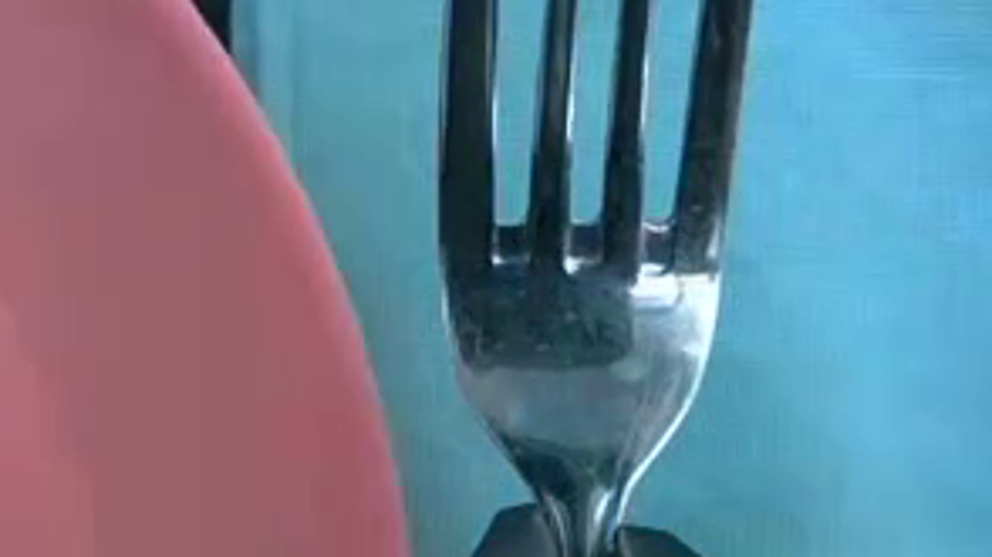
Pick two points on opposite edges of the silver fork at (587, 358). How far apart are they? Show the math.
True span ≈ 2.4 cm
Edge pixels: (456, 347), (702, 368)
Span in the image = sqrt((702 - 456)^2 + (368 - 347)^2) = 247 px
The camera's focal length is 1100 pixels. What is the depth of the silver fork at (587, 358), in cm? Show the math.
Depth = focal length * true span / span in the image = 1100 * 2.4 / 247 = 10.7 cm
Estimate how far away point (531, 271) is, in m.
0.107
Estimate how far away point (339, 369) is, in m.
0.134
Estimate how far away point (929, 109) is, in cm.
13.9
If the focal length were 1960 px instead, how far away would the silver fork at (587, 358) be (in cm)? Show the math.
Depth = focal length * true span / span in the image = 1960 * 2.4 / 247 = 19.0 cm
